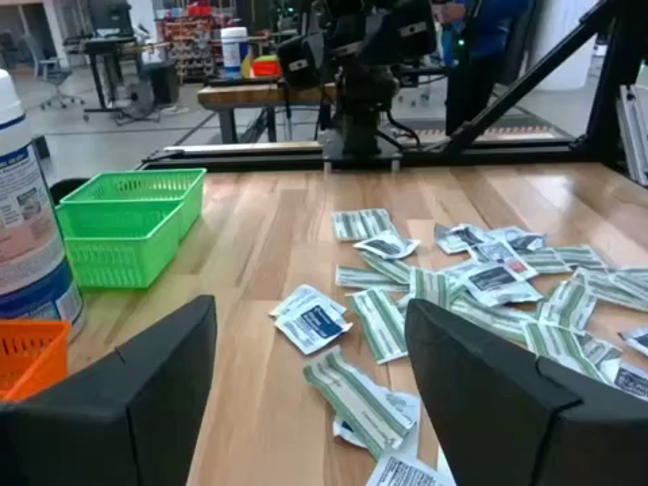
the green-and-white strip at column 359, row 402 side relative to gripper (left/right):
Right.
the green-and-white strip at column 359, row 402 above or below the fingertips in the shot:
Below.
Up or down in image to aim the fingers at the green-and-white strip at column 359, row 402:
Down.
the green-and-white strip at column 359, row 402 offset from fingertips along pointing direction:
141 mm.
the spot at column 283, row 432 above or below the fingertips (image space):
Below.
